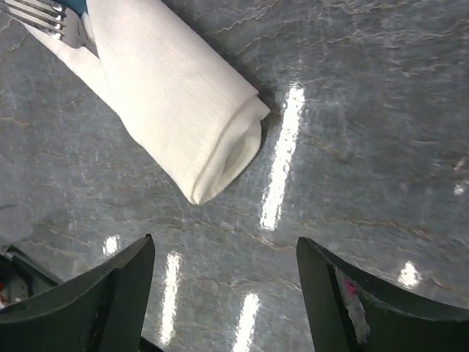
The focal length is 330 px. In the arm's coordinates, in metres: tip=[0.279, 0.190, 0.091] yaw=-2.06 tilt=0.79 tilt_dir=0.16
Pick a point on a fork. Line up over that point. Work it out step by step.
Fork: at (51, 17)
Where the gripper would land: (289, 203)
Error right in the picture ≈ -0.187 m
Error up in the picture ≈ 0.133 m
Picture right, in the arm's axes = (cos(yaw), sin(yaw)) = (cos(-2.06), sin(-2.06)) = (-0.470, -0.883)
Picture up, in the arm's axes = (-sin(yaw), cos(yaw)) = (0.883, -0.470)
Move = error right × picture right + error up × picture up = -0.187 × (-0.470, -0.883) + 0.133 × (0.883, -0.470) = (0.205, 0.103) m
New position = tip + move = (0.279, 0.190) + (0.205, 0.103) = (0.484, 0.293) m
Length of the move = √(0.205² + 0.103²) = 0.229 m
Lined up before moving (within 0.02 m)? 0.229 ≥ 0.02, so no
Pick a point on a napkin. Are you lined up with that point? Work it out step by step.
Napkin: at (185, 105)
Where the gripper would land: (289, 203)
Error right in the picture ≈ -0.058 m
Error up in the picture ≈ 0.063 m
Picture right, in the arm's axes = (cos(yaw), sin(yaw)) = (cos(-2.06), sin(-2.06)) = (-0.470, -0.883)
Picture up, in the arm's axes = (-sin(yaw), cos(yaw)) = (0.883, -0.470)
Move = error right × picture right + error up × picture up = -0.058 × (-0.470, -0.883) + 0.063 × (0.883, -0.470) = (0.083, 0.022) m
New position = tip + move = (0.279, 0.190) + (0.083, 0.022) = (0.362, 0.212) m
Length of the move = √(0.083² + 0.022²) = 0.086 m
Lined up (within 0.02 m)? 0.086 ≥ 0.02, so no
